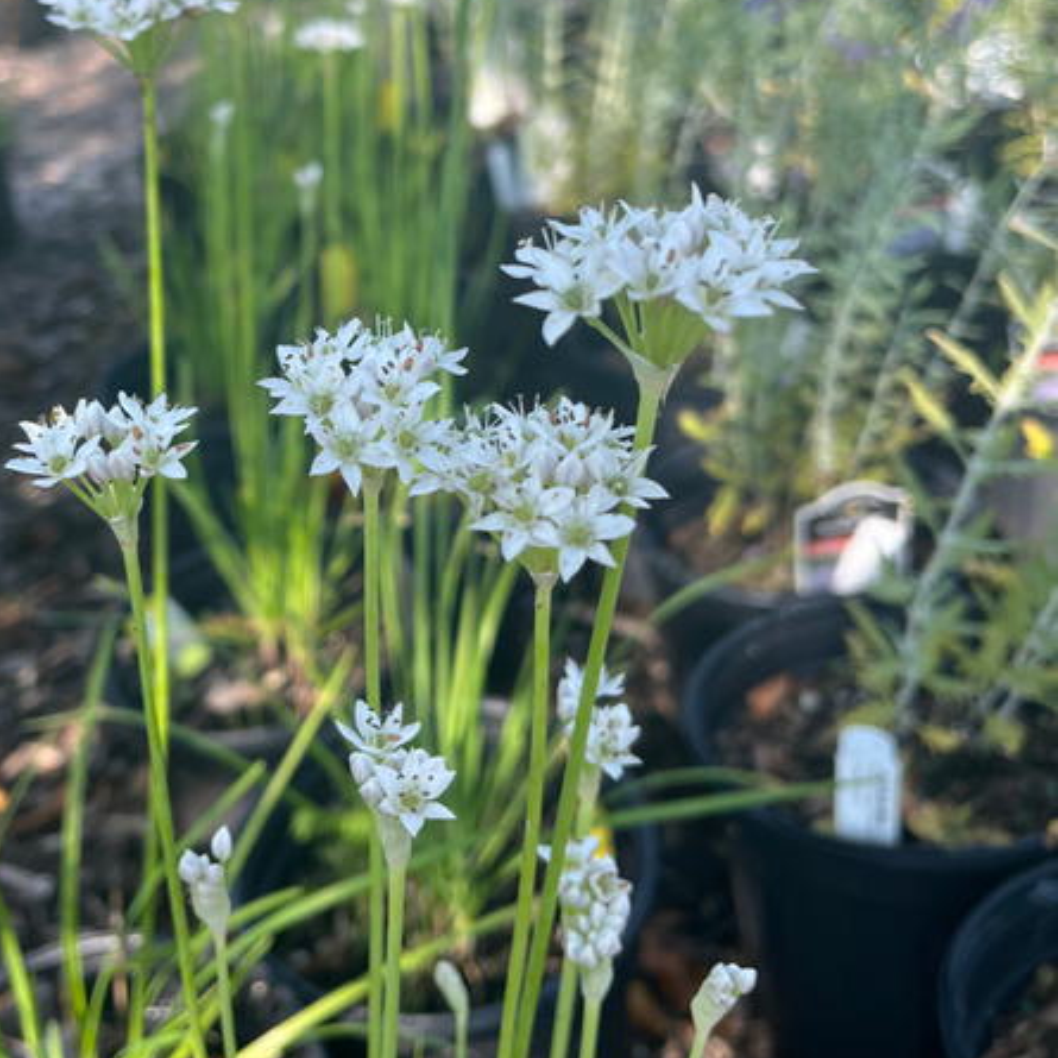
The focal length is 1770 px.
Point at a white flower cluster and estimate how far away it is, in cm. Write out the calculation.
Pixel: (659, 262)
Edges: (505, 269), (804, 262)
Size in pixels = sqrt((804 - 505)^2 + (269 - 262)^2) = 299 px
True size ≈ 5.5 cm
Depth = focal length * true size / size in pixels = 1770 * 5.5 / 299 = 32.6 cm
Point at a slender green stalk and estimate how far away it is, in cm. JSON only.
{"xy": [562, 823], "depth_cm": 33.6}
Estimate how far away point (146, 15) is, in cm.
43.1
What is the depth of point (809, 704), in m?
0.643
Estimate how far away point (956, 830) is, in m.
0.564
